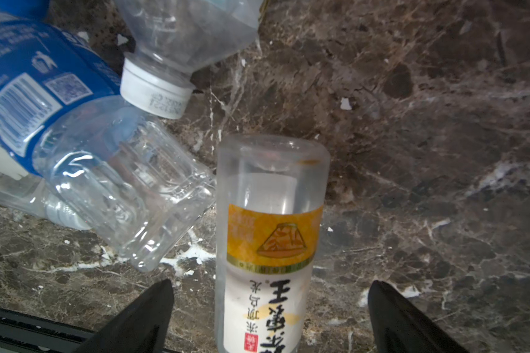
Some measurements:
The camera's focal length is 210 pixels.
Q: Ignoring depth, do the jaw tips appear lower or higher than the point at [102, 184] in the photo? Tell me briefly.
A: In the photo, the jaw tips appear lower than the point at [102, 184].
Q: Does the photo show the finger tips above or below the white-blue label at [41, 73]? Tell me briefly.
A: In the photo, the finger tips are below the white-blue label at [41, 73].
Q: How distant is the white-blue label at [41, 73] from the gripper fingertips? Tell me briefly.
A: From the end effector fingertips to the white-blue label at [41, 73] it is 13.5 cm.
